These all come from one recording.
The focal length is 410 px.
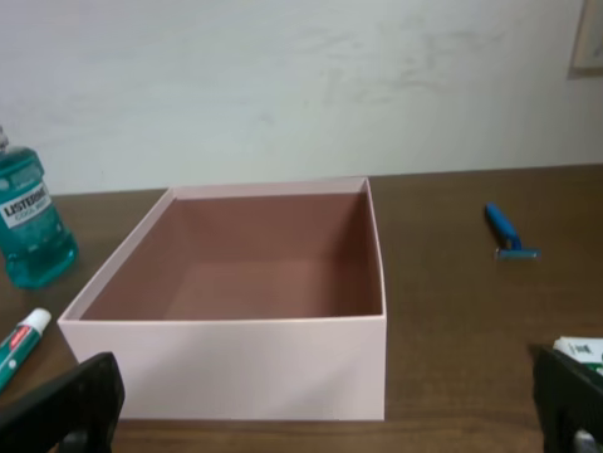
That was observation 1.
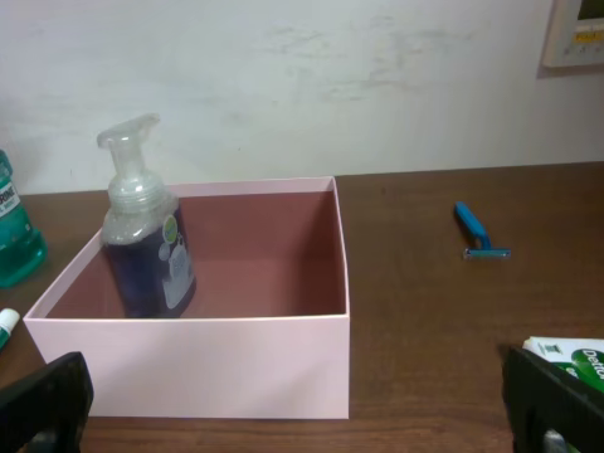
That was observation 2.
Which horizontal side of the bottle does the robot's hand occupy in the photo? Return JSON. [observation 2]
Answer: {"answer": "right"}
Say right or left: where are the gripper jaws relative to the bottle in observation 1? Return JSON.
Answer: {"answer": "right"}
